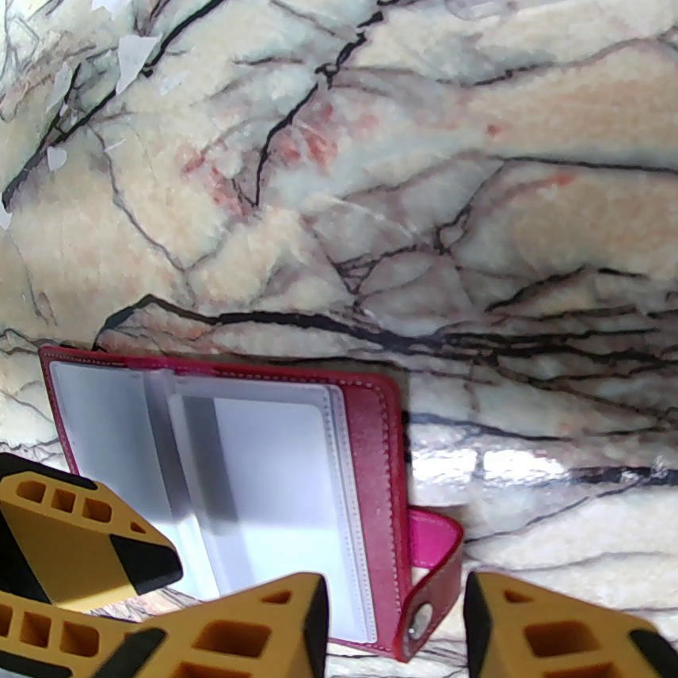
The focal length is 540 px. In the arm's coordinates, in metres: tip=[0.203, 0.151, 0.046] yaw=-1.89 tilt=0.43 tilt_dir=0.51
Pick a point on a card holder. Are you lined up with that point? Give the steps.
Card holder: at (269, 472)
Where the gripper would land: (468, 444)
Gap right in the picture ≈ -0.055 m
Gap up in the picture ≈ -0.014 m
Picture right, in the arm's axes = (cos(yaw), sin(yaw)) = (cos(-1.89), sin(-1.89)) = (-0.314, -0.949)
Picture up, in the arm's axes = (-sin(yaw), cos(yaw)) = (0.949, -0.314)
Move = gap right × picture right + gap up × picture up = -0.055 × (-0.314, -0.949) + (-0.014) × (0.949, -0.314) = (0.004, 0.057) m
New position = tip + move = (0.203, 0.151) + (0.004, 0.057) = (0.207, 0.208) m
Distance to move = √(0.004² + 0.057²) = 0.057 m
Lined up (within 0.02 m)? 0.057 ≥ 0.02, so no
